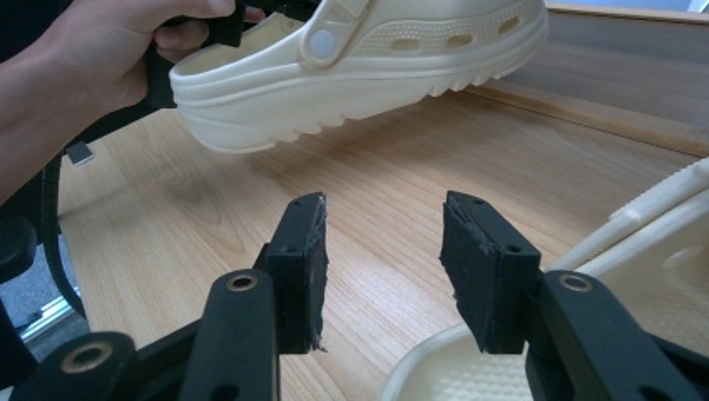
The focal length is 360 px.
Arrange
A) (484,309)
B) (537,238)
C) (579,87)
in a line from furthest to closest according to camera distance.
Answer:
(579,87)
(537,238)
(484,309)

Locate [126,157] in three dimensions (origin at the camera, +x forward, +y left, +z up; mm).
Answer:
(382, 241, 45)

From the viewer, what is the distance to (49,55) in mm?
220

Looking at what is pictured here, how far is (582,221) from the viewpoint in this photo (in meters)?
0.22

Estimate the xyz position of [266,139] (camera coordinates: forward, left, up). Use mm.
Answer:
(234, 56, 39)

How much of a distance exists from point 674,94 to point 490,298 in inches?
12.60

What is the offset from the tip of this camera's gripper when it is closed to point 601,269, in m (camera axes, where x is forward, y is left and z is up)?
(0.008, -0.074, -0.017)

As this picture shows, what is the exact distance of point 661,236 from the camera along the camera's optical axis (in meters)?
0.11

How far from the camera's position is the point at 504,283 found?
7.3cm

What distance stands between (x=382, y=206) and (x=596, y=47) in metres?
0.29

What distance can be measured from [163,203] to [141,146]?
12.4 cm

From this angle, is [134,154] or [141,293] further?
[134,154]

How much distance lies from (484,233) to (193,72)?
0.23 metres

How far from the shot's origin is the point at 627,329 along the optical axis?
0.06 m

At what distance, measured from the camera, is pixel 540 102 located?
0.30 m

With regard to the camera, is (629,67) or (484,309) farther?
(629,67)

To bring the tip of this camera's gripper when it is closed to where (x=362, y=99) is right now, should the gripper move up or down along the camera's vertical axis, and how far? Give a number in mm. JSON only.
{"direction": "up", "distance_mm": 70}

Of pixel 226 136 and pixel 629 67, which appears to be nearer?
pixel 226 136

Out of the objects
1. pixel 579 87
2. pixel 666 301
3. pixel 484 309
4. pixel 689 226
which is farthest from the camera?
pixel 579 87

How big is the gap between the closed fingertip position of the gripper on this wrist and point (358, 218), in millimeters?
141

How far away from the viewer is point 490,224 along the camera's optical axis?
8.4 centimetres

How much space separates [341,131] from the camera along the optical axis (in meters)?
0.34

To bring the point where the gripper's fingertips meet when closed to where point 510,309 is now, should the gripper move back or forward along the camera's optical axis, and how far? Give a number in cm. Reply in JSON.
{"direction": "back", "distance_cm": 3.8}

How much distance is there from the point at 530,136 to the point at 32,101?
344mm

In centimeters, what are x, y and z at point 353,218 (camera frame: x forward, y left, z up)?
(25.4, 0.0, -1.3)

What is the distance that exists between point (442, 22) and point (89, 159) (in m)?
0.39

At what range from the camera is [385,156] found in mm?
299
